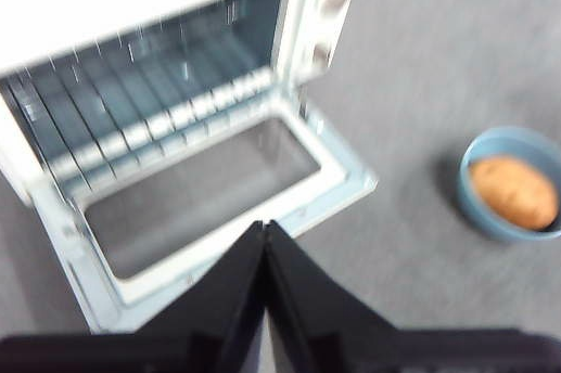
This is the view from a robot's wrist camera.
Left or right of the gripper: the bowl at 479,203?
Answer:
Right.
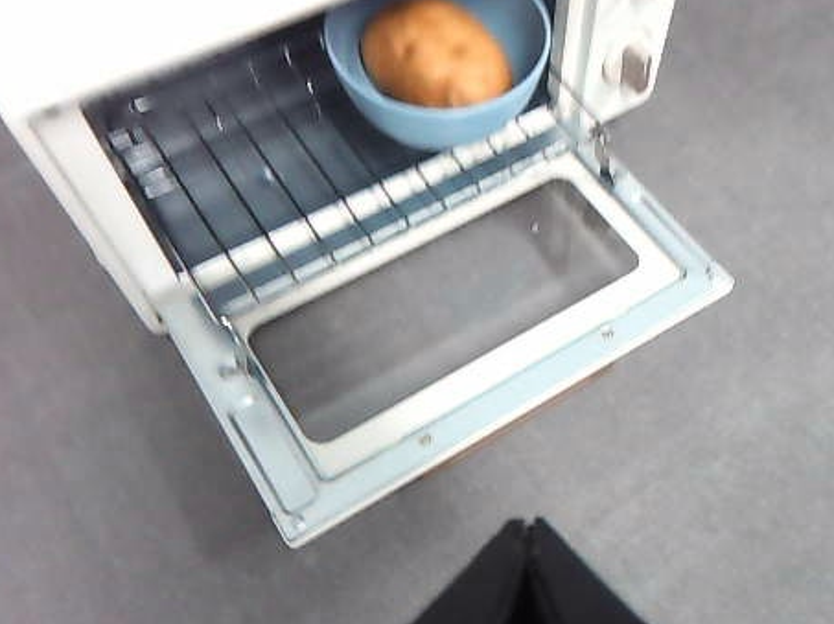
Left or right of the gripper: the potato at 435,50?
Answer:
Left.
